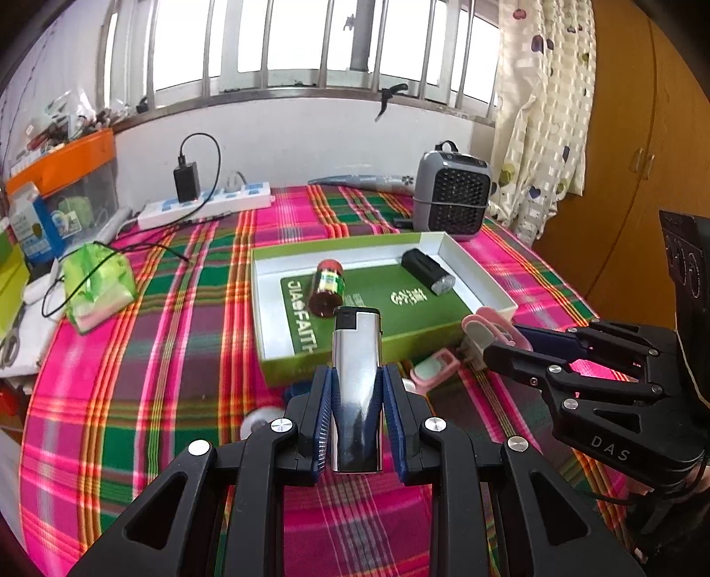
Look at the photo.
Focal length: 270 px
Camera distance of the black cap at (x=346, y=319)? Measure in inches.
about 5.0in
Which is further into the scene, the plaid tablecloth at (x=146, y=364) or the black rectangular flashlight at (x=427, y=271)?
the black rectangular flashlight
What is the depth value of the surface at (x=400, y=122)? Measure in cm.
about 61.2cm
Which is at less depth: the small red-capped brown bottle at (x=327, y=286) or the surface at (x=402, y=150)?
the small red-capped brown bottle at (x=327, y=286)
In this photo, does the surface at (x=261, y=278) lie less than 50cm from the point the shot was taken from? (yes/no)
yes
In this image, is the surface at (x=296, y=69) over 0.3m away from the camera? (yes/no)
yes
